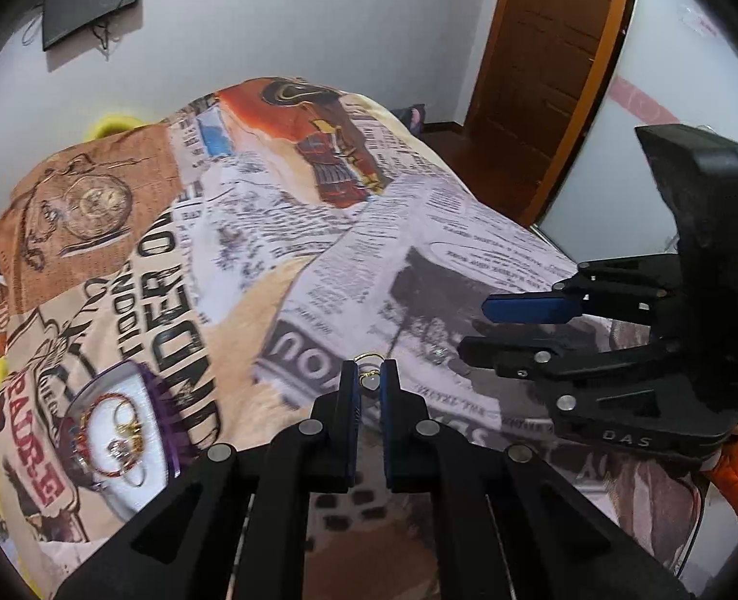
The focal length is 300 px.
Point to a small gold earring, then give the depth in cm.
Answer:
(370, 371), 15.2 cm

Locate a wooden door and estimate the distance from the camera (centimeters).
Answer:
[540, 80], 113.6 centimeters

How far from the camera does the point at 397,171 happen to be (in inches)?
14.79

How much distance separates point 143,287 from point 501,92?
203.4 cm

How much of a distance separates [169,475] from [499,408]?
18.4 centimetres

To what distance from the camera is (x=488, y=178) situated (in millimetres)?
1540

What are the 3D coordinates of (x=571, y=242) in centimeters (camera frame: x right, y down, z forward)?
(82.3, -22.9, 99.3)

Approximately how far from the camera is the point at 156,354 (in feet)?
0.55

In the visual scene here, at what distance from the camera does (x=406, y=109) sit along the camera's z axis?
129.9cm

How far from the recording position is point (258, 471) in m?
0.07

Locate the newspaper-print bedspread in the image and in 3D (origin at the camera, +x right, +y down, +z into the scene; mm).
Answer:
(419,235), at (42, -53, 241)

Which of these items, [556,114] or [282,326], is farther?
[556,114]

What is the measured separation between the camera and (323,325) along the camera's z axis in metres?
0.16

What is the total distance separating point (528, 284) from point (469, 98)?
6.658ft

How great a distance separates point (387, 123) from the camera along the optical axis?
47.3 cm

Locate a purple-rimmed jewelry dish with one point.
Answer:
(124,429)

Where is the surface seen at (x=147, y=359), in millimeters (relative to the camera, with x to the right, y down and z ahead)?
(-156, 43, 164)

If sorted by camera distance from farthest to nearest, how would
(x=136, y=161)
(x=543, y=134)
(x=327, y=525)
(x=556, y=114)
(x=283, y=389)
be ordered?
(x=543, y=134) → (x=556, y=114) → (x=136, y=161) → (x=283, y=389) → (x=327, y=525)

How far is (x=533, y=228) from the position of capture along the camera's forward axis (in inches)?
43.64

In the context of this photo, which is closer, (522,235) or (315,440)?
(315,440)

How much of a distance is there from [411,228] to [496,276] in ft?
0.27
